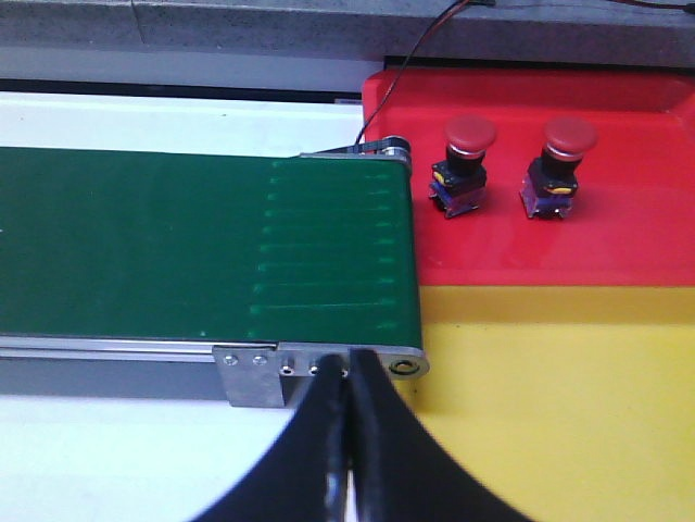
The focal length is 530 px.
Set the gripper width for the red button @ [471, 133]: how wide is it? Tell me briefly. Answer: Approximately 35 millimeters.
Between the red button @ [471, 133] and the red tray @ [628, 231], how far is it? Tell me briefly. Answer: My estimate is 155 millimeters.
